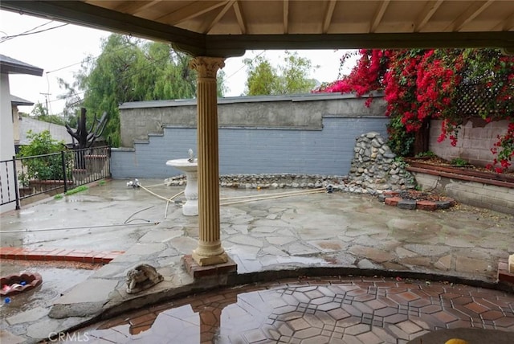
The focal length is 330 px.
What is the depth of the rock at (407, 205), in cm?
547.3
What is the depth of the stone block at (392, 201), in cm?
573.0
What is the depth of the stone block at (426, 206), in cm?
535.9
